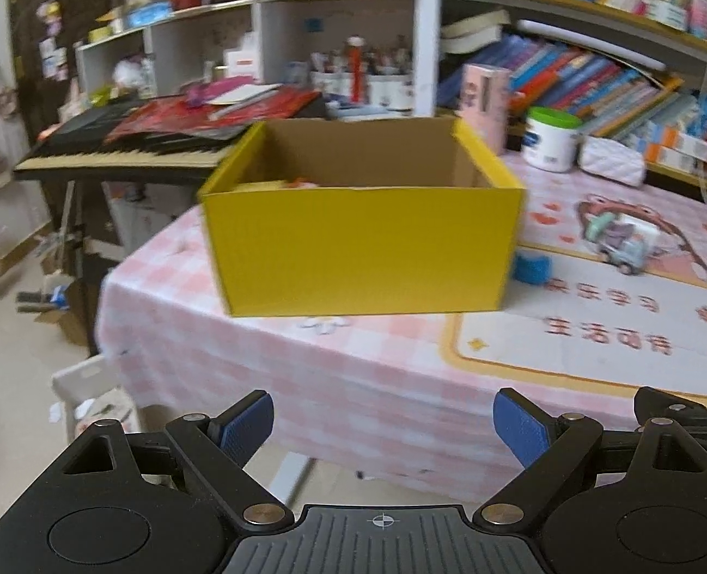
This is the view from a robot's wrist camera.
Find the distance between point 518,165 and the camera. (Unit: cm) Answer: 65.7
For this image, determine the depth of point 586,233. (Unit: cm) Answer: 46.7
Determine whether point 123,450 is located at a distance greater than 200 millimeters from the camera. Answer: No
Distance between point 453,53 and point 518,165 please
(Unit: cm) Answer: 30.1
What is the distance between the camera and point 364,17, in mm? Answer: 934
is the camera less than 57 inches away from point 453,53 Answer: Yes
